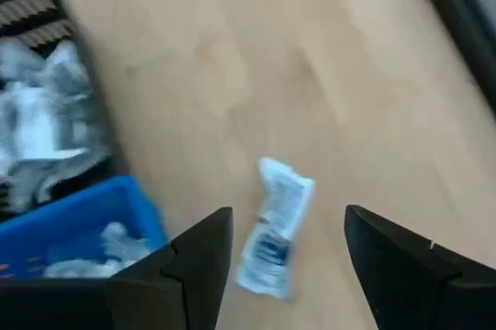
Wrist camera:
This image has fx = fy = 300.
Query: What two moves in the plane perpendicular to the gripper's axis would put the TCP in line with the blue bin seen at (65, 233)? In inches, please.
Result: left by 5.7 inches, down by 2.4 inches
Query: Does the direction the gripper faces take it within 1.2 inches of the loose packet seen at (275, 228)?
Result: no
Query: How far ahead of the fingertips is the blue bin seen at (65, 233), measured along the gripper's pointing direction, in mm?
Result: 82 millimetres
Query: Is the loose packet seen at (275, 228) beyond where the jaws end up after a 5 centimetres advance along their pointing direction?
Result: yes
